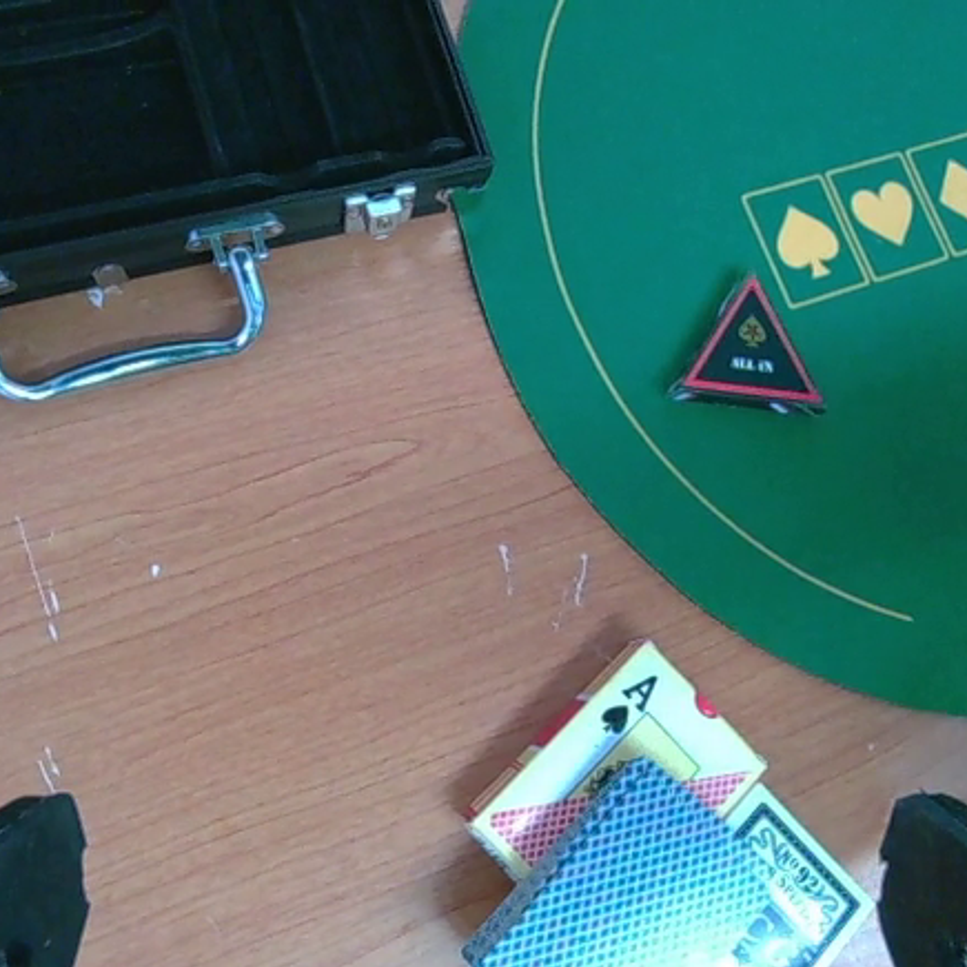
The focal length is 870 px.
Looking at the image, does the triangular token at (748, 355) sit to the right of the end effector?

Yes.

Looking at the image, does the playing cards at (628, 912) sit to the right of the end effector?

Yes.

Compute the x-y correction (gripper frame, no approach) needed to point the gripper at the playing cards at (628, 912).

It's 4.8cm to the right and 16.1cm down.

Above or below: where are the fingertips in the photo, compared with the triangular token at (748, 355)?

In the photo, the fingertips are below the triangular token at (748, 355).

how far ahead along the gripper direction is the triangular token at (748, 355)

Roughly 28.3cm ahead of the tips.

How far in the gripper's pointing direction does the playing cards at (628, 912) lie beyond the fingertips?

13.5cm.

